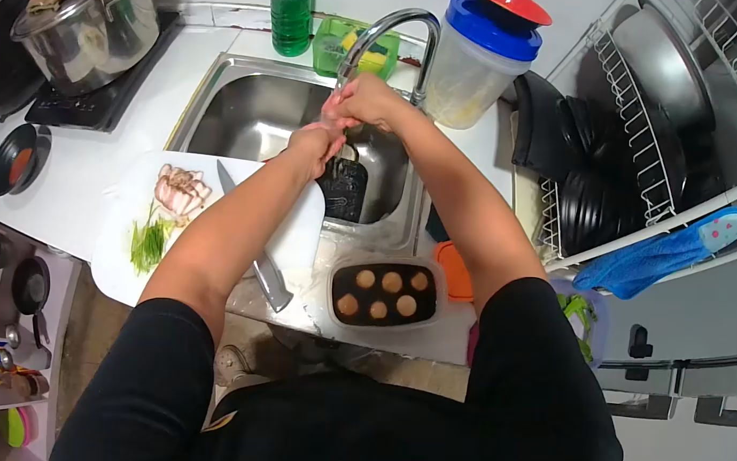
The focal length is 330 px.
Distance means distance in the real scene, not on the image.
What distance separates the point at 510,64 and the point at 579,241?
30.8cm

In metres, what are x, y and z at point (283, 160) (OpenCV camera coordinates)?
(-0.103, -0.087, 0.386)

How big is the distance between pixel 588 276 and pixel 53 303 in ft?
5.974

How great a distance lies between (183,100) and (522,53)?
2.023 ft

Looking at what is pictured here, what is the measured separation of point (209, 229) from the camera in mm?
281

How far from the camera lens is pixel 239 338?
1.218m

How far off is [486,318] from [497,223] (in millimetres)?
99

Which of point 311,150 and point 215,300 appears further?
point 311,150

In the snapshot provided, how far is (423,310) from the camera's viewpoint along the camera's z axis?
0.458m

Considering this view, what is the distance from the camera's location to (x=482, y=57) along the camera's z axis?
17.69 inches

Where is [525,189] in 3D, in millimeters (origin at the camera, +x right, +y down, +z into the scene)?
(319, -85, 607)

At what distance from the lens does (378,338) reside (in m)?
0.451

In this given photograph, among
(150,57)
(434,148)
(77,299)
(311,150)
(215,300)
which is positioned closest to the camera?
(215,300)

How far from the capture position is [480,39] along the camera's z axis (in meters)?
0.429

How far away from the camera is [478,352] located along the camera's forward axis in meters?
0.290

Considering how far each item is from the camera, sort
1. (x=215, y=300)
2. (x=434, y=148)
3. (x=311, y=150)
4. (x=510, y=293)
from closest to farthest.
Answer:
(x=215, y=300), (x=510, y=293), (x=434, y=148), (x=311, y=150)

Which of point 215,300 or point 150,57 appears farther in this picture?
point 150,57

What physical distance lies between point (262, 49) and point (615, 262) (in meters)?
0.772

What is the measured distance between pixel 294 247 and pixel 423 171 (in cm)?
23.3

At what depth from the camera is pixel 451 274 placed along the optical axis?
490 mm

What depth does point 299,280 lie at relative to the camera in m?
0.476

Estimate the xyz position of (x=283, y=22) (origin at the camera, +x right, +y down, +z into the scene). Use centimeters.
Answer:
(-15.5, -40.7, 52.8)
